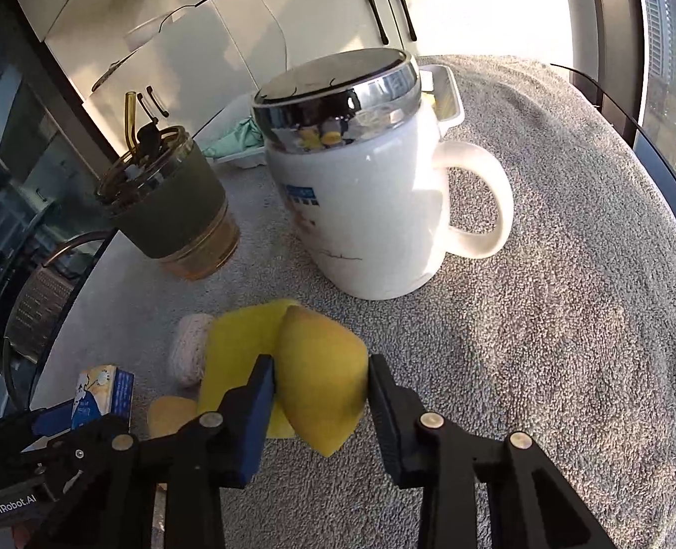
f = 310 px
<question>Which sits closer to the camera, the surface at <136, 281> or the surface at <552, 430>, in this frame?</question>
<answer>surface at <552, 430></answer>
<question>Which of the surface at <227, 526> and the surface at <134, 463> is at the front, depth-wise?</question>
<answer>surface at <134, 463></answer>
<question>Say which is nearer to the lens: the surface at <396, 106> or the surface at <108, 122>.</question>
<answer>surface at <396, 106></answer>
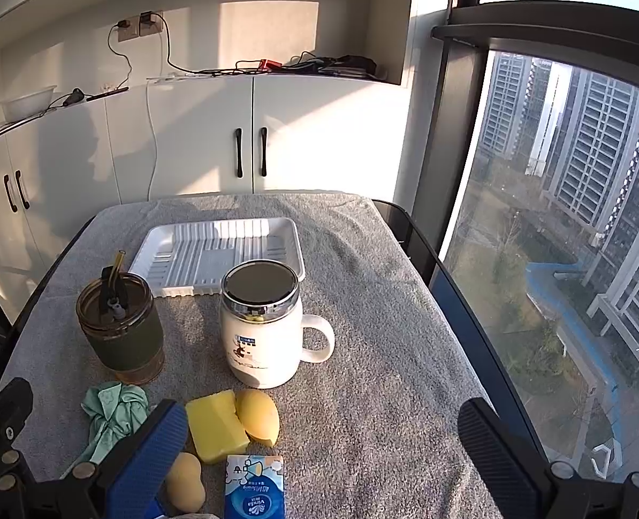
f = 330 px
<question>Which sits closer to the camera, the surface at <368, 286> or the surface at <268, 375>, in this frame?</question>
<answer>surface at <268, 375></answer>
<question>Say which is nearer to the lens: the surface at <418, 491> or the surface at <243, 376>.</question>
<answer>surface at <418, 491></answer>
